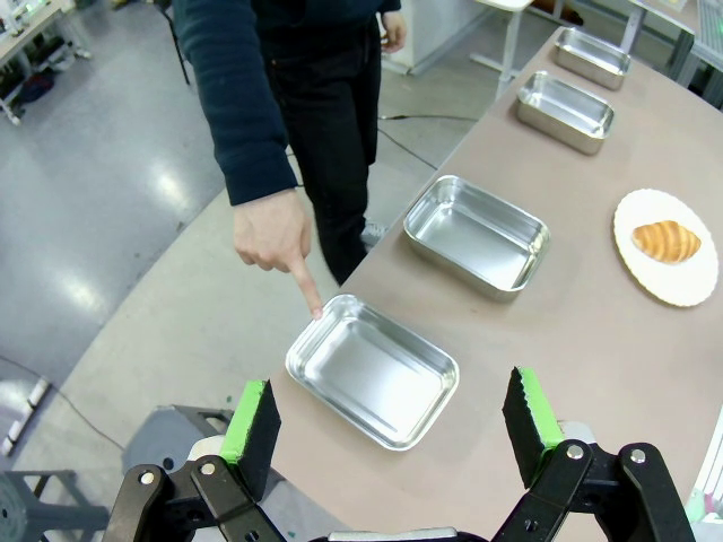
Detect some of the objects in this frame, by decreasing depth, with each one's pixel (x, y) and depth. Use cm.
- gray plastic stool: [166, 438]; 92.0 cm
- rectangular metal tray: [591, 58]; 78.3 cm
- rectangular metal tray: [569, 114]; 69.9 cm
- rectangular metal tray: [491, 243]; 58.3 cm
- croissant: [665, 242]; 51.9 cm
- white plate: [687, 283]; 51.0 cm
- rectangular metal tray: [388, 381]; 50.4 cm

